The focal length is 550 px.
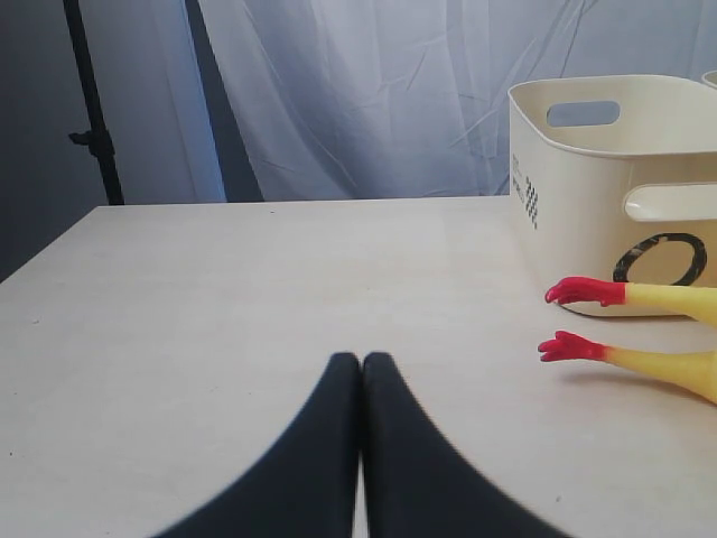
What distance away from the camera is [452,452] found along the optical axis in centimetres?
8.0

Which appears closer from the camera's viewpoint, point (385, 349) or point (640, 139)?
point (385, 349)

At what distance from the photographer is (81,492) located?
1.116ft

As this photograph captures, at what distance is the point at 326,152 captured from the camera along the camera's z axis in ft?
3.04

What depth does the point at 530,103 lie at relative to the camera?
1.971 ft

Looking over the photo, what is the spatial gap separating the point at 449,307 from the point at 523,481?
0.18m

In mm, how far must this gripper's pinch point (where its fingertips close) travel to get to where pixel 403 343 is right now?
329

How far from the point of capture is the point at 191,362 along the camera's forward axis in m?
0.44

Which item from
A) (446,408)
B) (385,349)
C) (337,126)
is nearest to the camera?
(446,408)

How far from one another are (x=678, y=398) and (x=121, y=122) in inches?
40.95

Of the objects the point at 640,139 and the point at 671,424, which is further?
the point at 640,139

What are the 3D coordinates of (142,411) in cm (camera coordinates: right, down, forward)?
(-15.3, 12.0, 39.7)

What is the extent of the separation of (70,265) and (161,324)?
7.31 inches

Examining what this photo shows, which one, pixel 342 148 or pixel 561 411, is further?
pixel 342 148

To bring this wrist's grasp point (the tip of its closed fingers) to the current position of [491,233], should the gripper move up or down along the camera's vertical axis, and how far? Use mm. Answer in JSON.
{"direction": "up", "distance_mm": 42}

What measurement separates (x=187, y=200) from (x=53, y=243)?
0.51 meters

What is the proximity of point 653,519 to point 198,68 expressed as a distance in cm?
95.1

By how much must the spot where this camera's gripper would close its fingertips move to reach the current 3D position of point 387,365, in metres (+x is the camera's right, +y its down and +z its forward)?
(0.004, -0.007, -0.010)

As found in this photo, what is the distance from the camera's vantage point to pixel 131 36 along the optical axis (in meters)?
1.00

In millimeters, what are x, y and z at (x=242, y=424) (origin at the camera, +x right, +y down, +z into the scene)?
(-78, 124, 379)

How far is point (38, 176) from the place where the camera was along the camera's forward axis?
1.09m

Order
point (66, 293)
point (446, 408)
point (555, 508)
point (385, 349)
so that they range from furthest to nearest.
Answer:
point (66, 293)
point (385, 349)
point (446, 408)
point (555, 508)

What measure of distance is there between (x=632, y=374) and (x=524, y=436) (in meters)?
0.10

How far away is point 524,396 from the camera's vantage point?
15.08 inches

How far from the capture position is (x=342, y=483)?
0.07m

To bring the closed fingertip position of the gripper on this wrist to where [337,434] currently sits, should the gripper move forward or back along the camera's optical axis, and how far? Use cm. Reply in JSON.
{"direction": "back", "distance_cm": 3.6}

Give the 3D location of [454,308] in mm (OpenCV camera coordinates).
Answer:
(84, 57, 479)
